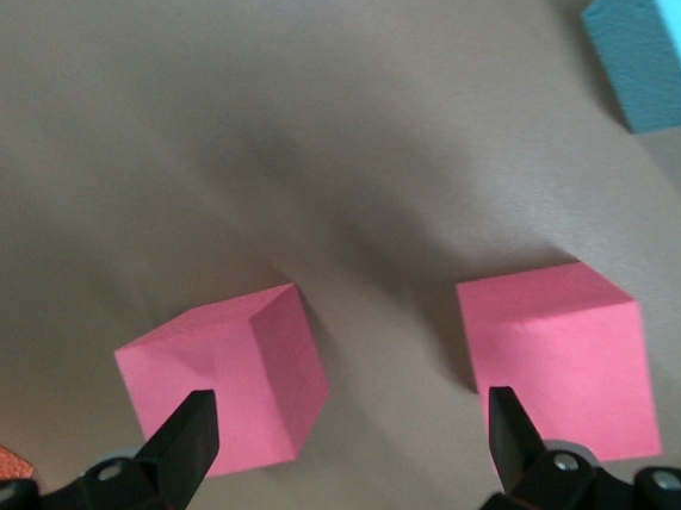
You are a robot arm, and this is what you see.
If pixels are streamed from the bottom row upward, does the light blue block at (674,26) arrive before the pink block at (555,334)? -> no
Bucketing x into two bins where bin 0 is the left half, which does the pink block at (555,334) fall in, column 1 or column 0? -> column 1
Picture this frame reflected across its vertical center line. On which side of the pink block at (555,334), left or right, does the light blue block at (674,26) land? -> left
